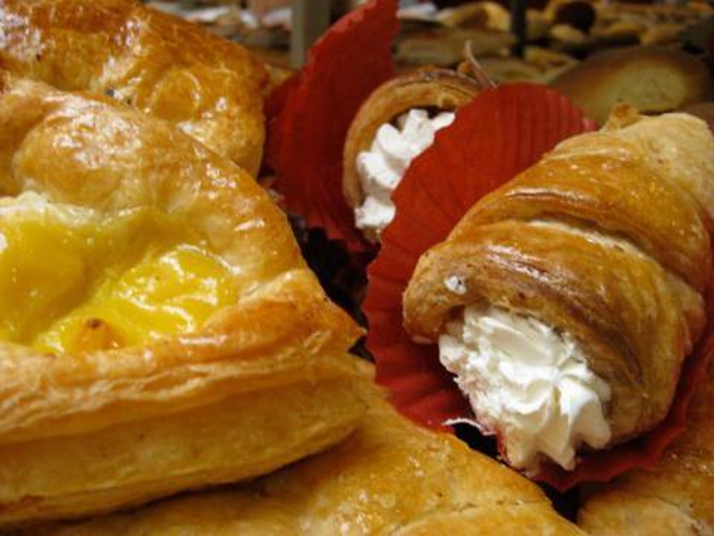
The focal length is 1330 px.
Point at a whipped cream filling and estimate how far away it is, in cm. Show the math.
Pixel: (527, 386)
Endpoints: (455, 319), (601, 447)
Size in the image = sqrt((601 - 455)^2 + (447 - 319)^2) = 194 px
Physical size: about 3.8 cm
Depth = focal length * physical size / size in the image = 1330 * 3.8 / 194 = 26.1 cm
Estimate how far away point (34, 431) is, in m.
0.23
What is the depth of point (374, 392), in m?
0.29
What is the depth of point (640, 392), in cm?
25.7
